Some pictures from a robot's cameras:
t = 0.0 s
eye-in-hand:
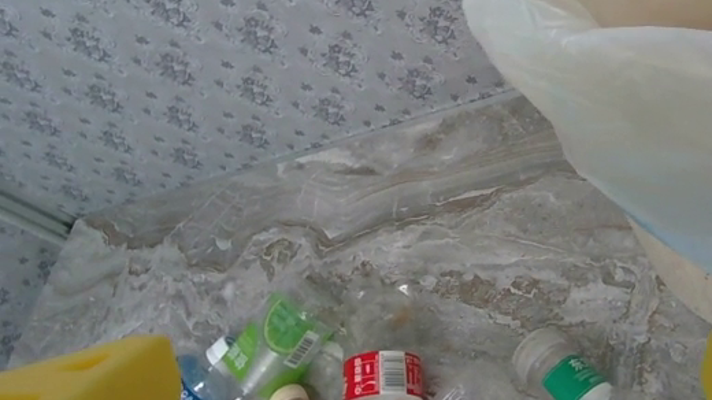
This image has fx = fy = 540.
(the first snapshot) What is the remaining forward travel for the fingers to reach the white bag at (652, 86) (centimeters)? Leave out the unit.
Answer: 7.4
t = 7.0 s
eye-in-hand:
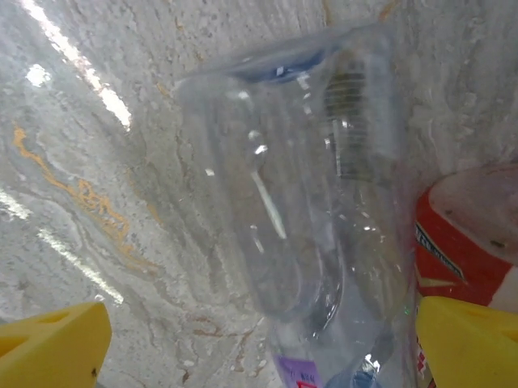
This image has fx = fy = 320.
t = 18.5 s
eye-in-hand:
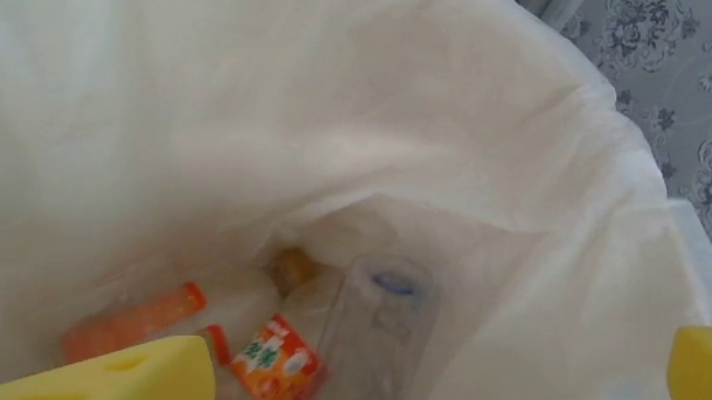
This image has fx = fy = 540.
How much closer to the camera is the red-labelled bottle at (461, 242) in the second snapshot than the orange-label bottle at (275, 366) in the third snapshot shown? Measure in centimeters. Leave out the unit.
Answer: 22.5
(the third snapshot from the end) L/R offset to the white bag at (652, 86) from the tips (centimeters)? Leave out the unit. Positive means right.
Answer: +6.0
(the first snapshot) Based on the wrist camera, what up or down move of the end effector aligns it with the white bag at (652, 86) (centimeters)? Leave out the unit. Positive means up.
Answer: +2.5
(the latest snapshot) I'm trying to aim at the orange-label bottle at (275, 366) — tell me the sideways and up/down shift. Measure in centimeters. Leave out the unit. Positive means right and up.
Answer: [-9.6, -18.2]
